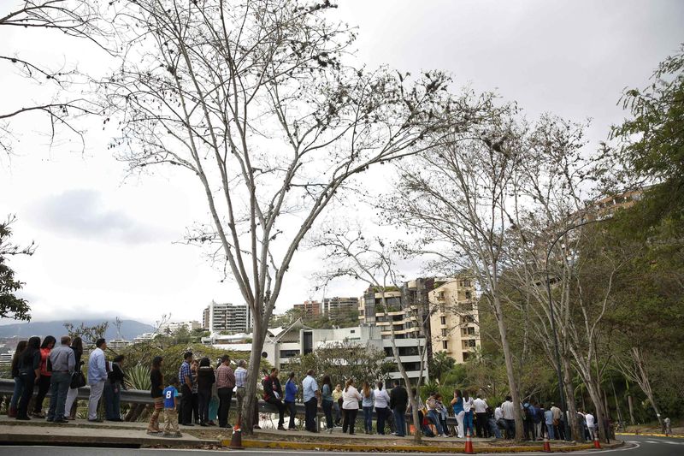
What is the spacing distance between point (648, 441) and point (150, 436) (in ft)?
85.0

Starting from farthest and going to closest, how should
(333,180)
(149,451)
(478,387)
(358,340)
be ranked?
(358,340) > (478,387) > (333,180) > (149,451)

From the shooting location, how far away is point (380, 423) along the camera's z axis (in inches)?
612

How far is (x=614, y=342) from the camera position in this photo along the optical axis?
31.3m

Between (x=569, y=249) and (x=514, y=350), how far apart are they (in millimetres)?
14090

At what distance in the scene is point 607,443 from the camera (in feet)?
73.5

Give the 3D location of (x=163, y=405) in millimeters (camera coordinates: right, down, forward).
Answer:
(-3686, 3677, 10320)

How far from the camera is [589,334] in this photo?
76.8ft

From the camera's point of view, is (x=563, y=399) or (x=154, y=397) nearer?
(x=154, y=397)

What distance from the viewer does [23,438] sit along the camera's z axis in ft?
26.6

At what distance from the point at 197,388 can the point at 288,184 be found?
5.52 meters

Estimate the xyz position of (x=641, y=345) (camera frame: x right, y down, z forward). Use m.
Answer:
(16.08, 6.29, 26.78)

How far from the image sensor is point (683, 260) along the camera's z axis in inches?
660

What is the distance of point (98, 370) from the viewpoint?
10.4 meters

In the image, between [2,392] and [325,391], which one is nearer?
[2,392]

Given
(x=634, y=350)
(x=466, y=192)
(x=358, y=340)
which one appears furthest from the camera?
(x=358, y=340)

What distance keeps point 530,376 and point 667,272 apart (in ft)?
57.9

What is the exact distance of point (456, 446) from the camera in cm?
1427

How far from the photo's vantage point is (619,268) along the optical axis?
22438 millimetres

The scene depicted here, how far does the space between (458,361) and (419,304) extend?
2517 inches

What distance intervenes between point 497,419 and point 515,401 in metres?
3.33

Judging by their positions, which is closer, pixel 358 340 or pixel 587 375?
pixel 587 375

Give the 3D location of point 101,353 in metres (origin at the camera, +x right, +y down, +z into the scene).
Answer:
(-5.03, 2.63, 10.44)
